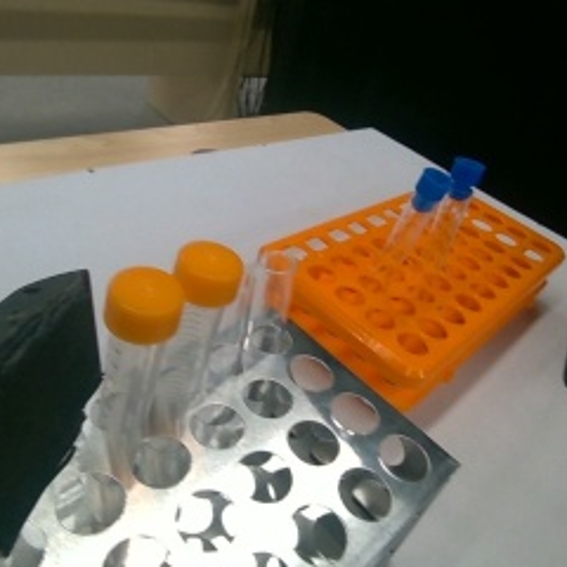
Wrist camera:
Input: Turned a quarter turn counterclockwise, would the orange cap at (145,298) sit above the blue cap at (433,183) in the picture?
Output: no
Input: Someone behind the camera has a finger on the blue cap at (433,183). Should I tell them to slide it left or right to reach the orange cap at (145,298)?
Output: left
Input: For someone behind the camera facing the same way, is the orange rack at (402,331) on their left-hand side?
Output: no
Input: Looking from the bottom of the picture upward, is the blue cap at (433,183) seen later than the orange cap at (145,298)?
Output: yes
